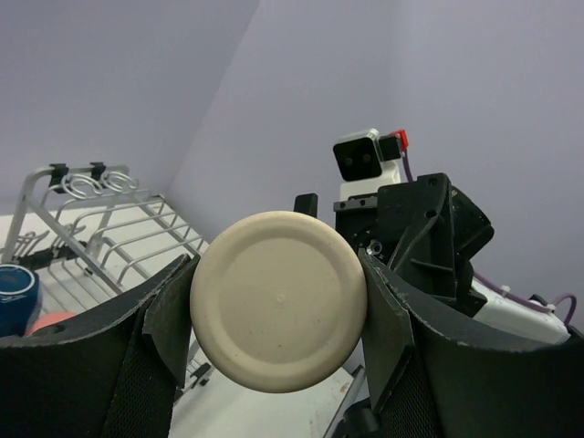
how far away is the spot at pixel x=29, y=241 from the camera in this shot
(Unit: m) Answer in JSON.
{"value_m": 0.497}
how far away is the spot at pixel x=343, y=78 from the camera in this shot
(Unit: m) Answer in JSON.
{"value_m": 0.832}
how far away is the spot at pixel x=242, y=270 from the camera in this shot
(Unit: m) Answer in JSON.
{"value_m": 0.115}
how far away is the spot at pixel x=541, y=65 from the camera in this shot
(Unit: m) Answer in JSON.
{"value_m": 0.671}
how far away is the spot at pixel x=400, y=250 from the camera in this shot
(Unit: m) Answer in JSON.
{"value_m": 0.227}
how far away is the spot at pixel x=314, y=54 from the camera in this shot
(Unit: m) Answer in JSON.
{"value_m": 0.854}
